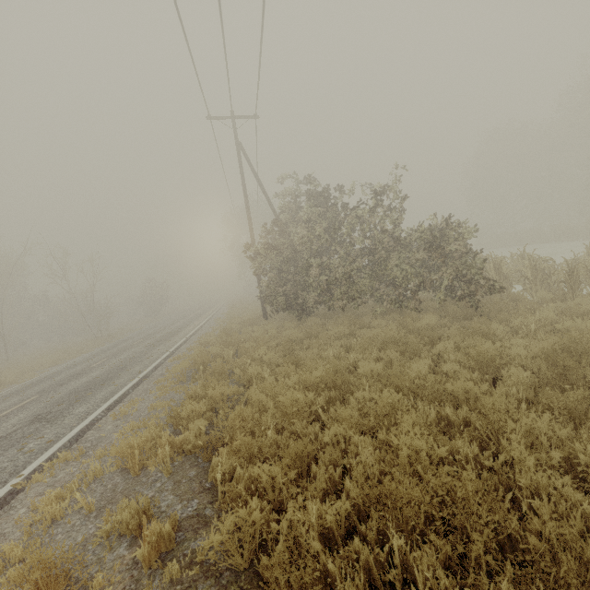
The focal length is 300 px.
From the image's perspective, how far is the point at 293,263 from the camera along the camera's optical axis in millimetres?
15180

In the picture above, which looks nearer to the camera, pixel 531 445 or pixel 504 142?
pixel 531 445

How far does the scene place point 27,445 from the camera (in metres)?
6.39

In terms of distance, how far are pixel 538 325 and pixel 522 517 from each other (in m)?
5.53

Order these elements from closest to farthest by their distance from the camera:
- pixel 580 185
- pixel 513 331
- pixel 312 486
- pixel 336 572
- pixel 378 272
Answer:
pixel 336 572
pixel 312 486
pixel 513 331
pixel 378 272
pixel 580 185

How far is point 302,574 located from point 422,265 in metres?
10.3

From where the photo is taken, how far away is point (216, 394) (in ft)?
20.6

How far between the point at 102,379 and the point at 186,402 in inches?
281

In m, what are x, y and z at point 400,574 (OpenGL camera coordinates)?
(0.92, -2.44, -2.57)

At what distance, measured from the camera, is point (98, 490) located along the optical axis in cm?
456

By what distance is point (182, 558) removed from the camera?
10.2ft

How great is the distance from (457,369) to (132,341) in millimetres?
20582

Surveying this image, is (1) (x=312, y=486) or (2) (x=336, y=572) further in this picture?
(1) (x=312, y=486)

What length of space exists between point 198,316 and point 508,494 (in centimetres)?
2875

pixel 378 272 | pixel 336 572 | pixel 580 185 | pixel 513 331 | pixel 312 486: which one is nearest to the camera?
pixel 336 572

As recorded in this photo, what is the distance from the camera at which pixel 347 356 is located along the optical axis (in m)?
7.75

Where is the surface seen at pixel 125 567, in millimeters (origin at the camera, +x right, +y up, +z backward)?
(-1788, -2879, -3117)

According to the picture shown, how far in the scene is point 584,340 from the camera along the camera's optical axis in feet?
16.9

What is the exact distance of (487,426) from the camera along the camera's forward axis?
3.64 m

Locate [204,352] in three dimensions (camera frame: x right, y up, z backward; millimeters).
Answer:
(-3222, -2045, -10469)

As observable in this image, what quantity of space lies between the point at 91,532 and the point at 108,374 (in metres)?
9.16

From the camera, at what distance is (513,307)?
342 inches

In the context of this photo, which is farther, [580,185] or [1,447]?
[580,185]
